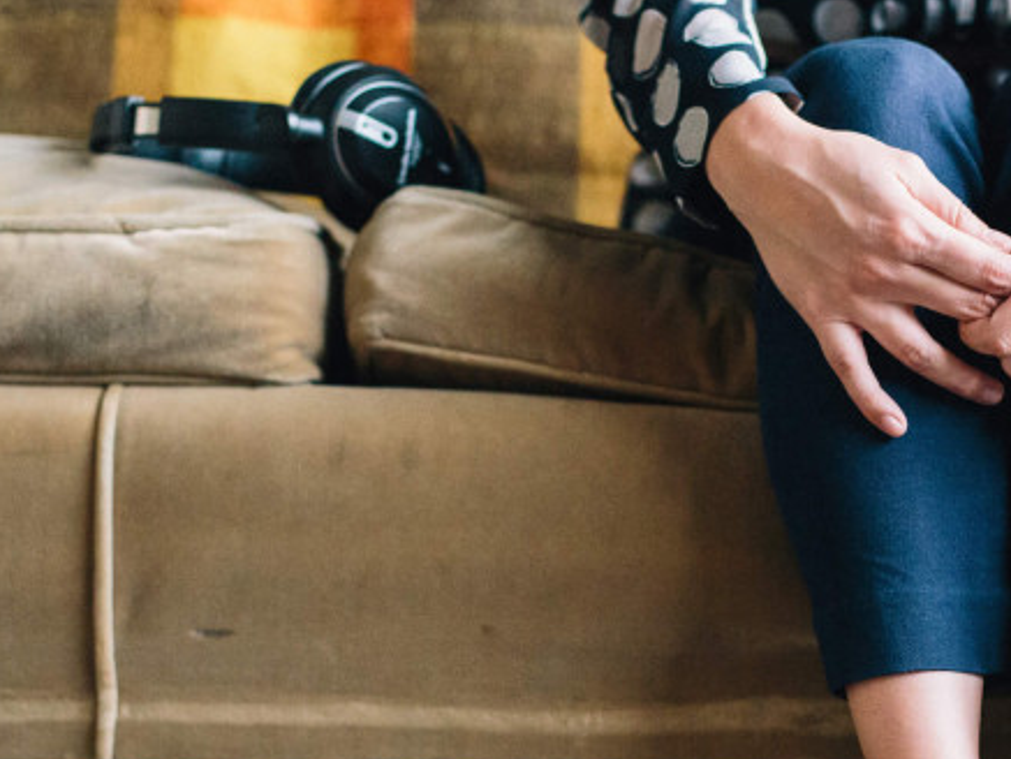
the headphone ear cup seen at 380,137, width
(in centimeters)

9.2 cm

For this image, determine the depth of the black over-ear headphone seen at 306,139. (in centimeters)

103.9 cm

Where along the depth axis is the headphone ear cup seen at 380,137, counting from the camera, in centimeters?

105.2 cm

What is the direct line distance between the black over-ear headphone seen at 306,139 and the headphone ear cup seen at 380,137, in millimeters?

42 mm

